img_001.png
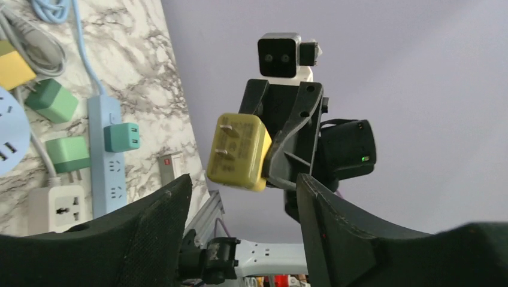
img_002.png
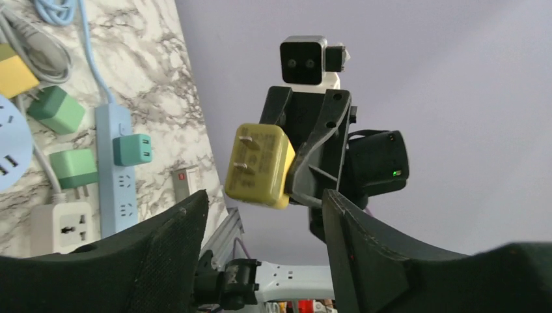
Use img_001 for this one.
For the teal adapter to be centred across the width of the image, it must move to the right.
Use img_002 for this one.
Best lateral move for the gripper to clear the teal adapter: right.
